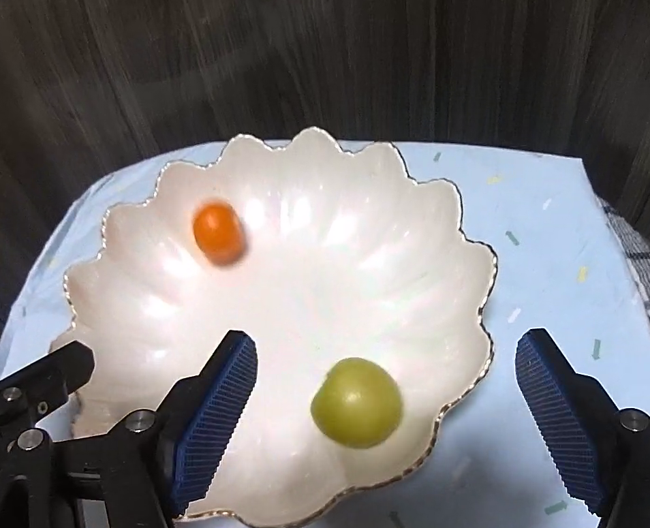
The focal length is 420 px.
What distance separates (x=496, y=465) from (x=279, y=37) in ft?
1.63

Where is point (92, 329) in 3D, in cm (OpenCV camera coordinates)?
(-16.4, 4.9, 26.0)

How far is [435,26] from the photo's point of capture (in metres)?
0.52

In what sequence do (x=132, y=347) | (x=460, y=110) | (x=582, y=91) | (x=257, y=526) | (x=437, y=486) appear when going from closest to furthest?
1. (x=257, y=526)
2. (x=437, y=486)
3. (x=132, y=347)
4. (x=582, y=91)
5. (x=460, y=110)

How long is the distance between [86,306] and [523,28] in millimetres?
489

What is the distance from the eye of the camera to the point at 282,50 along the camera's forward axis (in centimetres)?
47.7

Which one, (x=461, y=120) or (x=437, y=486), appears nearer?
(x=437, y=486)

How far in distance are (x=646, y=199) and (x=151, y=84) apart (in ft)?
1.83

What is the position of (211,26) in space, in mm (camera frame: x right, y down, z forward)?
(-142, -270, 420)

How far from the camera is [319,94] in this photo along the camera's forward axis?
0.54 meters

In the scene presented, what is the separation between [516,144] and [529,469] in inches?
15.93

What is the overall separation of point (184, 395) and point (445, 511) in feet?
0.60

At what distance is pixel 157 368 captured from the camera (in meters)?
0.28

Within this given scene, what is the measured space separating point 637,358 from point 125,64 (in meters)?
0.57

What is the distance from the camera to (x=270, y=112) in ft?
1.75

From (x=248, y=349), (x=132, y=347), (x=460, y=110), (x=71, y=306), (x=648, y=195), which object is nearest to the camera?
(x=248, y=349)

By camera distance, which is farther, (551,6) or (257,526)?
(551,6)

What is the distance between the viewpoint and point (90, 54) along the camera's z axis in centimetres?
38.3

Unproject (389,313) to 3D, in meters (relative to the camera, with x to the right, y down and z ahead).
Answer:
(0.043, 0.034, 0.282)

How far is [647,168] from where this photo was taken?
29.5 centimetres

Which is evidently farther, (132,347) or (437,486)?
(132,347)

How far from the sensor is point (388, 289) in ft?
0.95

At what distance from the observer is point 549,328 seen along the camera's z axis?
0.25m
